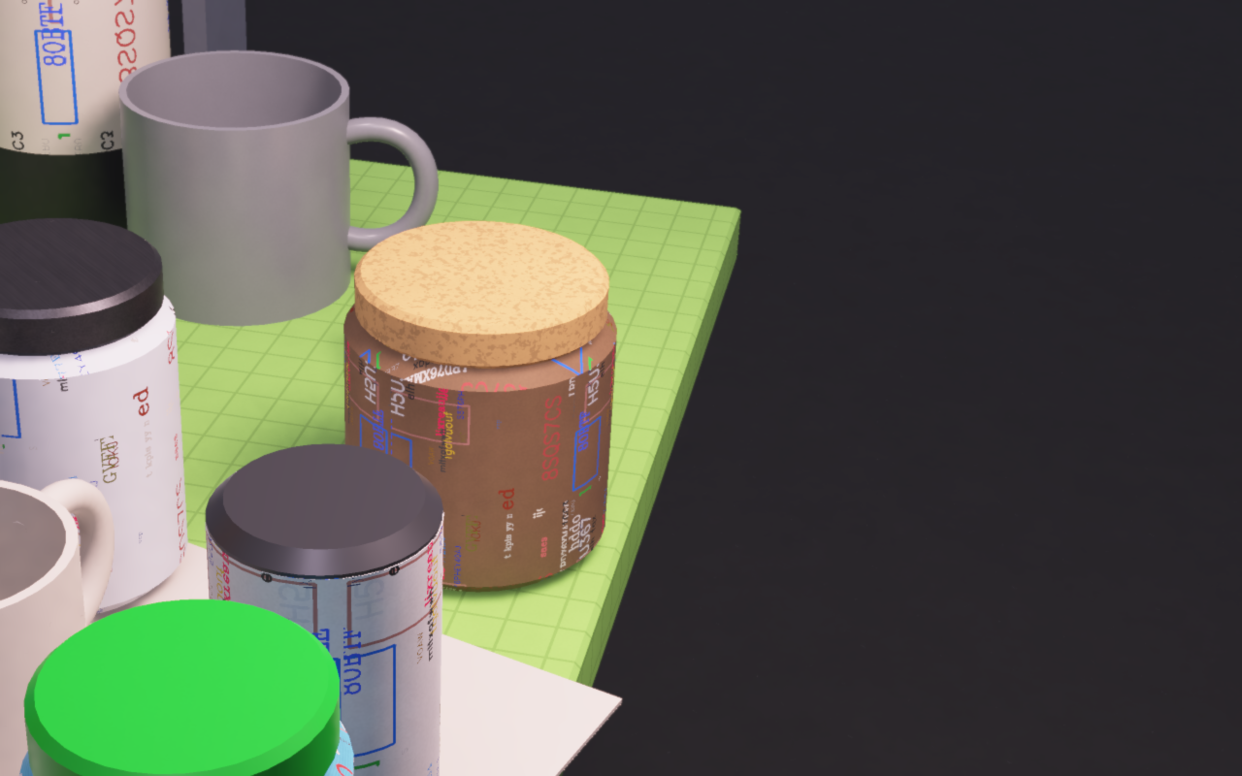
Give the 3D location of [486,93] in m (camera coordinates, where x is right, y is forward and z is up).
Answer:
(-0.231, 3.488, 0.507)

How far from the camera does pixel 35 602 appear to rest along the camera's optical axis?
1.691ft

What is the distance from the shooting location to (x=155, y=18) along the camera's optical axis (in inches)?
33.98

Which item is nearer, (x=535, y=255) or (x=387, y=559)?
(x=387, y=559)

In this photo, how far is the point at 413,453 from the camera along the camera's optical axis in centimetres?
63.3

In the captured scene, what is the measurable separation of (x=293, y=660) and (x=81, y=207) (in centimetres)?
53.5

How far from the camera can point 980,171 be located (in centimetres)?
330.1

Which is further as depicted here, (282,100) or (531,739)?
(282,100)

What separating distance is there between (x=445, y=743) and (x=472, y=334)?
122mm

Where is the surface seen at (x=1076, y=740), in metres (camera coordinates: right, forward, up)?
(0.449, 1.997, -0.348)

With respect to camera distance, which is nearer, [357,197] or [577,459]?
[577,459]

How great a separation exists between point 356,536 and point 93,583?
0.190 m

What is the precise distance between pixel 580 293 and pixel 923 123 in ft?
9.582

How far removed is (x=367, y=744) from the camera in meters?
0.457

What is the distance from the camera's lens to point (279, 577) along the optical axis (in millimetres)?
433

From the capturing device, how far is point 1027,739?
1.994 meters

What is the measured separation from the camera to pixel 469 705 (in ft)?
1.988
